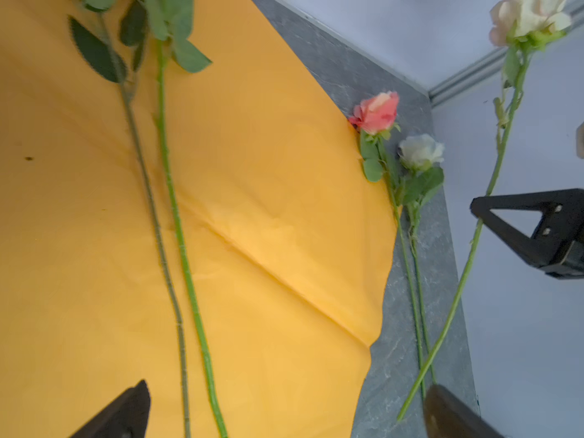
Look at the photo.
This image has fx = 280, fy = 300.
If the hand keeps moving straight where it points, how far until the fingertips are level with the stem at (162, 59)? Answer in a sentence.
Counting only the direction the gripper points, the stem at (162, 59) is ahead of the jaw tips by 25.8 cm.
Forward gap along the tool axis between gripper tips and the orange paper sheet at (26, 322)? Answer in a sentence.
The gripper's remaining advance to be level with the orange paper sheet is 9.2 cm.
Shift needed to aim at the stem at (162, 59), excluding any forward motion? Answer in a sentence.
For the TCP to aim directly at the stem at (162, 59), the required in-plane correction is 10.9 cm to the left and 11.6 cm up.
How far is the orange paper sheet displaced sideways from the gripper fingers? Answer in a sentence.
Relative to the jaws, the side-to-side position of the orange paper sheet is 17.3 cm to the left.
